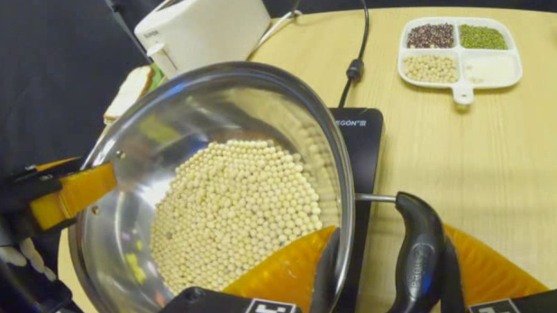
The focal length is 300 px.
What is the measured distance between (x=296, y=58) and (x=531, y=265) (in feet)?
1.440

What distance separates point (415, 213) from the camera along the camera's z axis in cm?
11.2

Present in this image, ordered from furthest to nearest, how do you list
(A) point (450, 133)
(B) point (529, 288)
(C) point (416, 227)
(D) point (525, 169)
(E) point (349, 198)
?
(A) point (450, 133)
(D) point (525, 169)
(E) point (349, 198)
(C) point (416, 227)
(B) point (529, 288)

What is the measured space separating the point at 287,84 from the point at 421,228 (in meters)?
0.131

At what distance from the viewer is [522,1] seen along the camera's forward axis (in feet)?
1.127

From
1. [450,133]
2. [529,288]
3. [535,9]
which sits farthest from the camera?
[535,9]

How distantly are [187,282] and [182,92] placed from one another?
18.7 cm

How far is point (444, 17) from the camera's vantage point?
1.125 ft

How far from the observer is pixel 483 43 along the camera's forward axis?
0.284 metres

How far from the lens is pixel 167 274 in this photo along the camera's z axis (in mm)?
234

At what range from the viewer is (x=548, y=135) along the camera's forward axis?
0.202 m

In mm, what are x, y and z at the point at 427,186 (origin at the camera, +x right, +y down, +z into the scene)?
(139, 36, 248)

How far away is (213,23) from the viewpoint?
385mm

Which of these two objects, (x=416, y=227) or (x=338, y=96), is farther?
(x=338, y=96)

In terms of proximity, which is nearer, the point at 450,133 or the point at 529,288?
the point at 529,288

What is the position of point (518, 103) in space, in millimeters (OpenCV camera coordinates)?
(267, -63, 237)

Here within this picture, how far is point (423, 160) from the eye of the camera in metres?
0.265

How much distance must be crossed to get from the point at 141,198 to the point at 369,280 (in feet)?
0.783

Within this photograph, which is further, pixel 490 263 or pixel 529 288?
pixel 490 263

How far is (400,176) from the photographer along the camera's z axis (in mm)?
268

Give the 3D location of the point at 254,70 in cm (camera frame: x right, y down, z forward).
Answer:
(-2.1, -7.1, 21.0)

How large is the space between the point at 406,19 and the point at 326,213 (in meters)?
0.411

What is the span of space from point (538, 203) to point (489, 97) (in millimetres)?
157
